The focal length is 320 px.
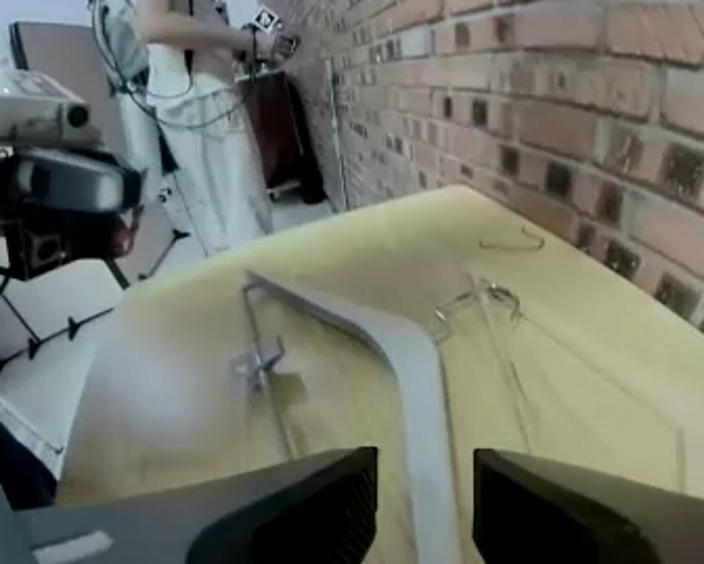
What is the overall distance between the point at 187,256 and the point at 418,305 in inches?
102.44

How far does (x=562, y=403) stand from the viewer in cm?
19.0

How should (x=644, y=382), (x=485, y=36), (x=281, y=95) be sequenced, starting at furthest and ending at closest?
(x=281, y=95), (x=485, y=36), (x=644, y=382)

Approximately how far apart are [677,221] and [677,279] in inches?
2.37

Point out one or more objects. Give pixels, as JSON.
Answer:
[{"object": "light grey plastic clothes hanger", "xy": [422, 397]}]

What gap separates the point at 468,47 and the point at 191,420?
59.2 centimetres

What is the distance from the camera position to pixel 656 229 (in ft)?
0.72

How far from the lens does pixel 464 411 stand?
205 mm

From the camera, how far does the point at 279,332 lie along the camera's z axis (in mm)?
320

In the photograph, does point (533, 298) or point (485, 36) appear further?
point (485, 36)

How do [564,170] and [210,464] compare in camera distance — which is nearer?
[210,464]

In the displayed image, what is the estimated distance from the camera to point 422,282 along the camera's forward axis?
341mm

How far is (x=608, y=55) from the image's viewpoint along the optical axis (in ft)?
0.68

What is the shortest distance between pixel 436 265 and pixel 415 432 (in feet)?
0.70

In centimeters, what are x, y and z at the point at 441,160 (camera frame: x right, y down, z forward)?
(17.9, -25.7, 62.2)

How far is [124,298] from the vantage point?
461 millimetres

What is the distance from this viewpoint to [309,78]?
1.80m

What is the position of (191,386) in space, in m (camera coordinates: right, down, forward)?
(-0.154, 0.096, 0.286)
